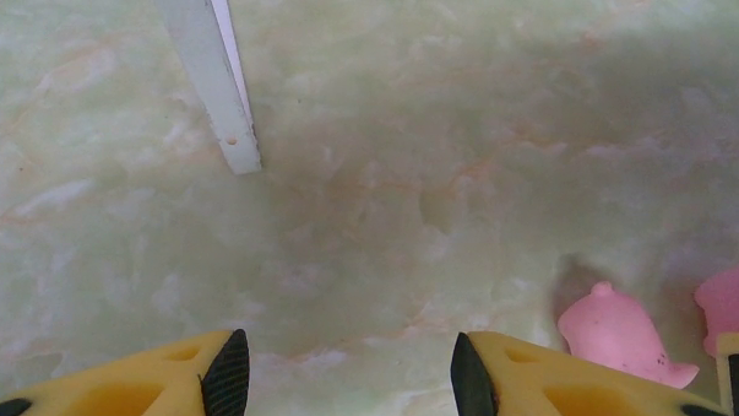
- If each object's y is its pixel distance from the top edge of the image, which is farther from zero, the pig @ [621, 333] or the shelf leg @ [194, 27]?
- The pig.
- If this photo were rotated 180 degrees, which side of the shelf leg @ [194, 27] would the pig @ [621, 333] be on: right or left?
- Left.
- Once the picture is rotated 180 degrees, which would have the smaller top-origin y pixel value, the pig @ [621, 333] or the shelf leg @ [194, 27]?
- The pig.
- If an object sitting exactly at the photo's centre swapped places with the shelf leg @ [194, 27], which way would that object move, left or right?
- Left.
